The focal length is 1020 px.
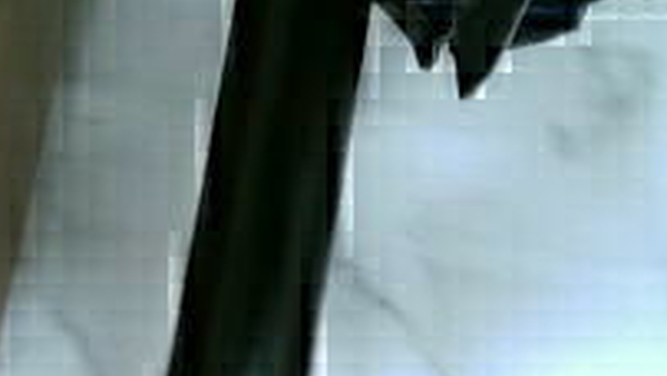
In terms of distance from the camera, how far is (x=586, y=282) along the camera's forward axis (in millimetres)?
245

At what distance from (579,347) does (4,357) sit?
133mm

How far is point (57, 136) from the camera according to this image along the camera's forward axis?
9.57 inches

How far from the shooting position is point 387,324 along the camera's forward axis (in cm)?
23.8

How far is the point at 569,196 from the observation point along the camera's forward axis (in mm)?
249

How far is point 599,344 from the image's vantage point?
0.241 m

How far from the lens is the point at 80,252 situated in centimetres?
23.7

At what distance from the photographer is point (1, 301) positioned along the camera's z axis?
0.223 meters

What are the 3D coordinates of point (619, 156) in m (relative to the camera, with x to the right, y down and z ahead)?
(0.068, -0.007, 0.253)

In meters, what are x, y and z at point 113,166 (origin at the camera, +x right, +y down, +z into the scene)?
(-0.053, -0.005, 0.242)

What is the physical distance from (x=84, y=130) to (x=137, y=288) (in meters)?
0.041

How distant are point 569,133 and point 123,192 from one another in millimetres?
109

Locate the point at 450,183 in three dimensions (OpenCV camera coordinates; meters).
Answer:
(0.028, -0.001, 0.248)

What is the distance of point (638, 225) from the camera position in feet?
0.815

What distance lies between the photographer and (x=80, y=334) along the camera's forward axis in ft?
0.760

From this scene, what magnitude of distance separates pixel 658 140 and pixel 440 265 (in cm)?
6.1

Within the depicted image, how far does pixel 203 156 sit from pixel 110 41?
37mm

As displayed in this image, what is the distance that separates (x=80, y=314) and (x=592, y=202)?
12.4 centimetres
